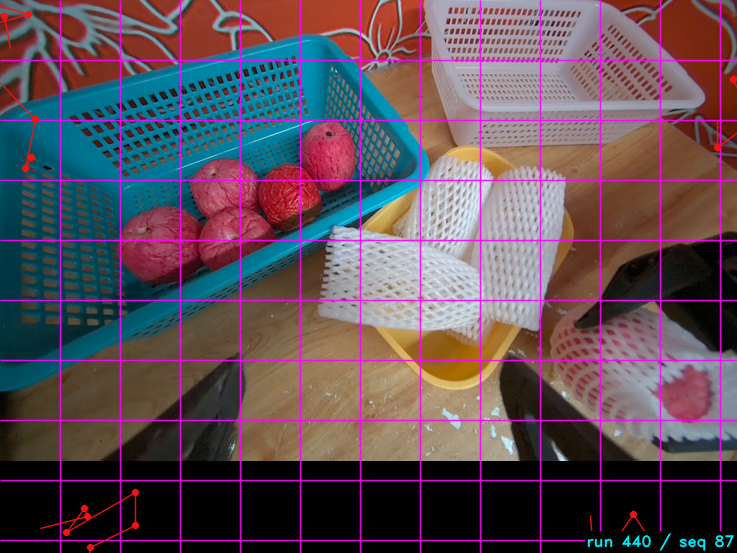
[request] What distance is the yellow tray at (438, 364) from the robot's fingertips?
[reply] 19.9 cm
